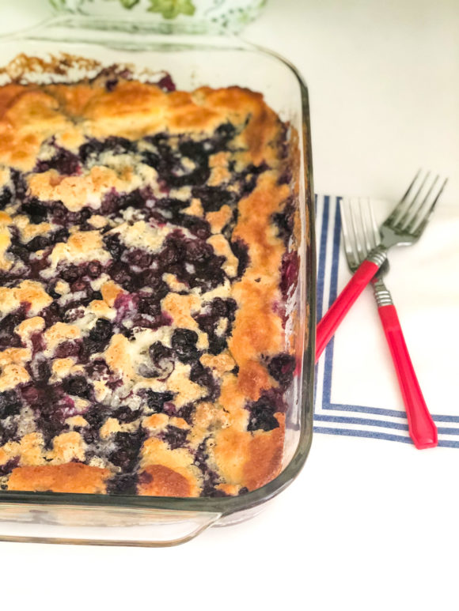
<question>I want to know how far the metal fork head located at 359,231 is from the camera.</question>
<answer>73.5 centimeters</answer>
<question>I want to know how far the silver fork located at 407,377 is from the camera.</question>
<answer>66.6 centimeters</answer>
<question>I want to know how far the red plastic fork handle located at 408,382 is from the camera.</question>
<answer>66.4 centimeters</answer>
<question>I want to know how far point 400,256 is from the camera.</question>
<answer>72.9 centimeters</answer>
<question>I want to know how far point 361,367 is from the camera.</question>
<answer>68.2 centimeters</answer>
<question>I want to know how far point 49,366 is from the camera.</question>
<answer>64.7 centimeters</answer>
